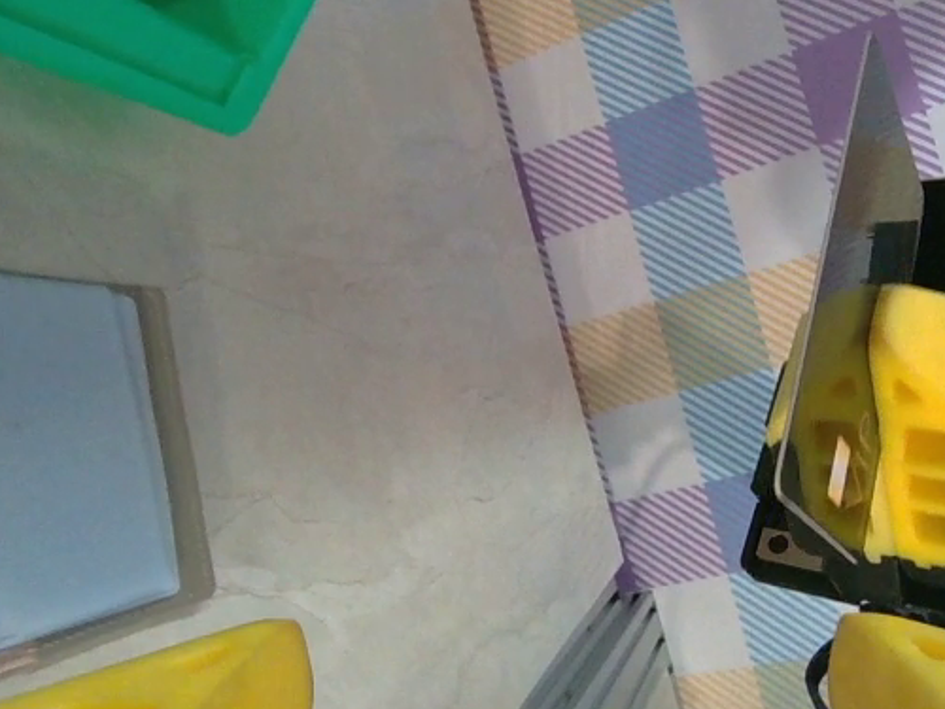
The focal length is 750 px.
Q: What two moves in the plane normal to the approach direction would put the TCP in line with the green bin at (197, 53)? [centimeters]
A: left by 12.0; up by 6.2
Q: Along the gripper's pointing direction, would the green bin lie beyond a 30 cm advance? True or false?
A: False
